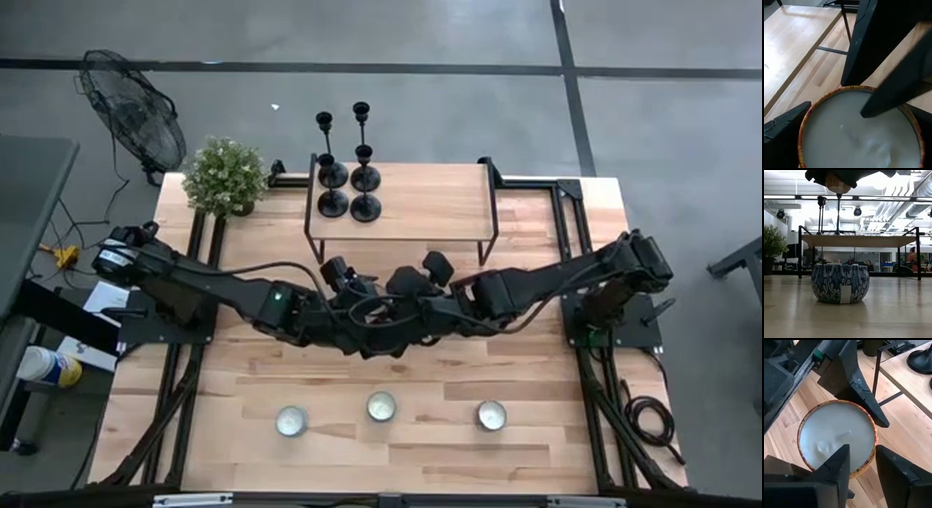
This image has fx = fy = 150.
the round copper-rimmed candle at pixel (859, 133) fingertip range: 3.4 cm
